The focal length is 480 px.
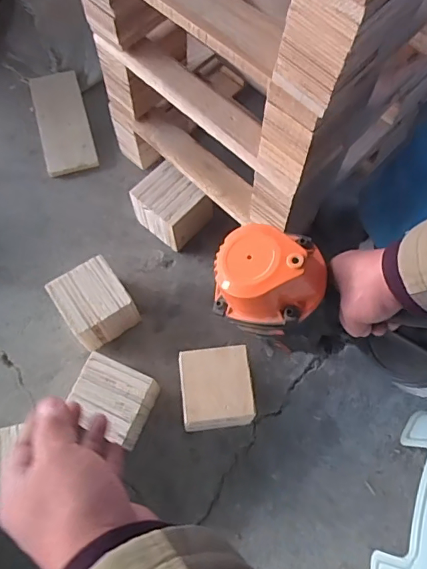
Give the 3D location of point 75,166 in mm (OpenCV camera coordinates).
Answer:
(-247, -212, 856)

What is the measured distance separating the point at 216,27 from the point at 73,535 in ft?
1.447

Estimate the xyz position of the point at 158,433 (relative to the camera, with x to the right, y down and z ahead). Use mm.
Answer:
(-78, 212, 695)

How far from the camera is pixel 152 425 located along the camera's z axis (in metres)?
0.697

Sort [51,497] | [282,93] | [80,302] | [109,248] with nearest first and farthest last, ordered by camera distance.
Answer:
[51,497], [282,93], [80,302], [109,248]

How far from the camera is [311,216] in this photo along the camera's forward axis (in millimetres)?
757

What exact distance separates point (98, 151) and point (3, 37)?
0.341 m

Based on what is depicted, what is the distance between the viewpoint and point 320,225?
77.2 cm

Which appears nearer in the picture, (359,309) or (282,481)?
(359,309)

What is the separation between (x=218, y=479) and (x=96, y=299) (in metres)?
0.305

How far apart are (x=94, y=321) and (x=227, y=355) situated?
0.190 m

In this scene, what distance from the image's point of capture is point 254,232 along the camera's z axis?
0.490 metres

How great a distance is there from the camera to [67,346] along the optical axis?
0.754 metres

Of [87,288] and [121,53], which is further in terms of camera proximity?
[87,288]

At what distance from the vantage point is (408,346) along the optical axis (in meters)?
0.548

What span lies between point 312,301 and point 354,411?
302 mm

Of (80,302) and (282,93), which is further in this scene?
(80,302)

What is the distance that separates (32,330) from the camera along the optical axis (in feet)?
2.514

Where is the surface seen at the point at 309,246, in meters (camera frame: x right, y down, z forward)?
(0.101, -0.041, 0.506)

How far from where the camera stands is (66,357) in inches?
29.47

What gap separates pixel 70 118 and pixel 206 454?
0.635 meters

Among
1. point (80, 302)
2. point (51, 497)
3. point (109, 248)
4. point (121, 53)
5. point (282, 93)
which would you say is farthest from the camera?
point (109, 248)

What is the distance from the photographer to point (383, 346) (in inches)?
22.19
